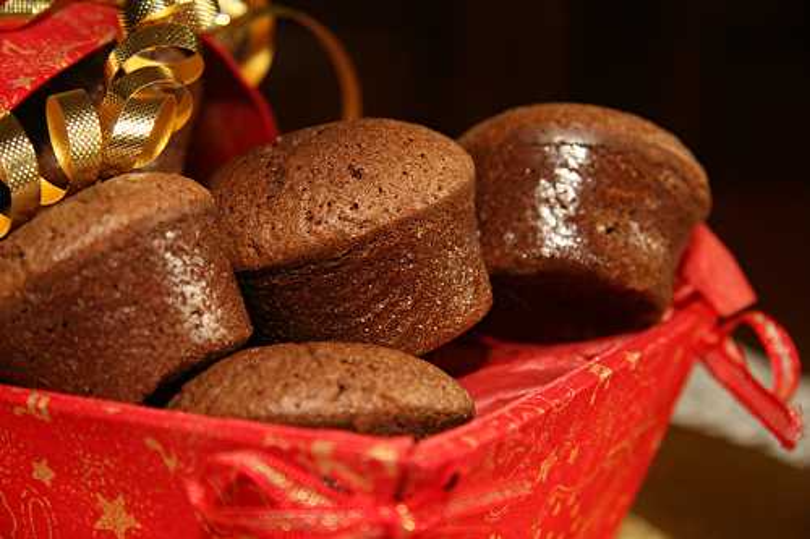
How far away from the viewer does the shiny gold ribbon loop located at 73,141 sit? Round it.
39 centimeters
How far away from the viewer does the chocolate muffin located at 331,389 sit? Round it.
34 centimeters
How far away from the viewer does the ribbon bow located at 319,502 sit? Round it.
32 centimeters
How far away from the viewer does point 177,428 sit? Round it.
33 centimeters
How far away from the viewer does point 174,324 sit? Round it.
38 centimeters
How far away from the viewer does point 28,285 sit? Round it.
37 centimeters
